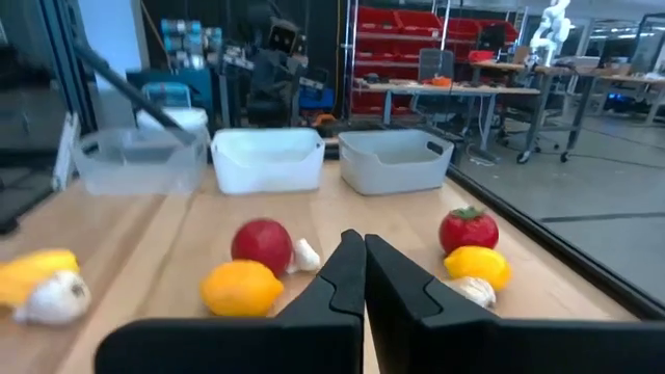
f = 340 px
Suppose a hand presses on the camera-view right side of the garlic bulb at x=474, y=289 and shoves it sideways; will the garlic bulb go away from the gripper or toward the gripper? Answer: toward the gripper
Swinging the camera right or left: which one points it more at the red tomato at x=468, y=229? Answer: right
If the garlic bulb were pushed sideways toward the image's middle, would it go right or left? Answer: left
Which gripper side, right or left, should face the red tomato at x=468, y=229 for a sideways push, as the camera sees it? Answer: right
